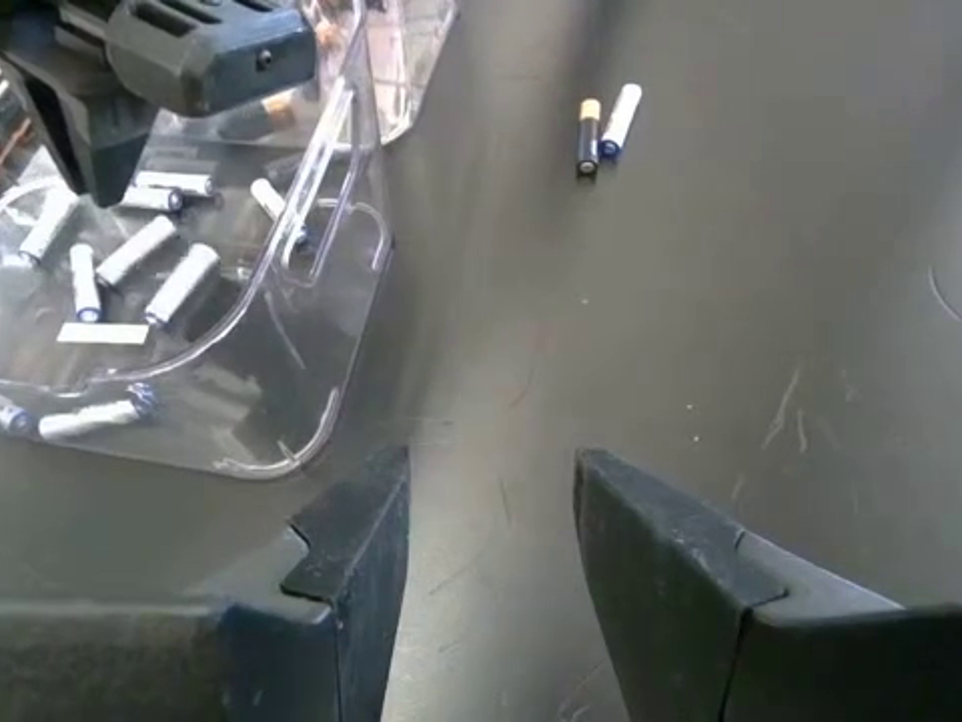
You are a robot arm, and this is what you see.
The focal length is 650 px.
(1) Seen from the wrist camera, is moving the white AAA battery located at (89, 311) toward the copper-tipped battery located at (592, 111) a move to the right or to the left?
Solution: right
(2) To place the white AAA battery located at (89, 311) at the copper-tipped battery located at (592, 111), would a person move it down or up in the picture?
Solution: up
